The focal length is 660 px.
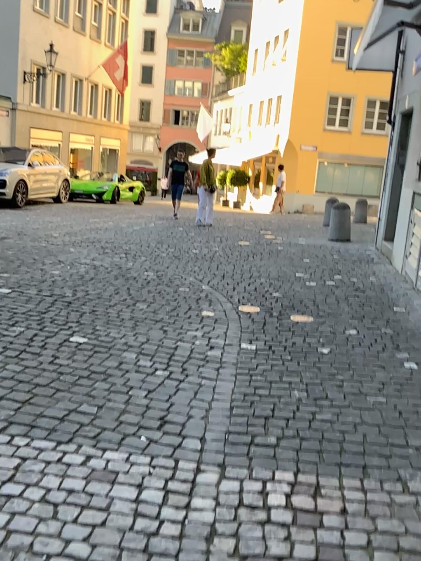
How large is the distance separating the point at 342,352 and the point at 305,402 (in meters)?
0.99

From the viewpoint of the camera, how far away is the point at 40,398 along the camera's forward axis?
326 centimetres

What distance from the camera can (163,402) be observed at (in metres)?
3.42

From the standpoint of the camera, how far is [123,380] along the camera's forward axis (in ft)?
12.0

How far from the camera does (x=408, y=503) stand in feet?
8.23

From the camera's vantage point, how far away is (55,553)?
207 cm

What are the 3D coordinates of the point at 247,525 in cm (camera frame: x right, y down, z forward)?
(13, 86, 232)

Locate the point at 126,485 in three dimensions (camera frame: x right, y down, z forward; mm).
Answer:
(-322, 788, 2539)

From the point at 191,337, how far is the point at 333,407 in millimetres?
1460

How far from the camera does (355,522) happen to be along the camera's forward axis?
2.37m

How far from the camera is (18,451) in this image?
106 inches

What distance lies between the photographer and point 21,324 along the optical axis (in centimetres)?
455

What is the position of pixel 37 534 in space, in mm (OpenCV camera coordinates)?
(-563, 826, 2152)

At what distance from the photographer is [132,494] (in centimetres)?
247
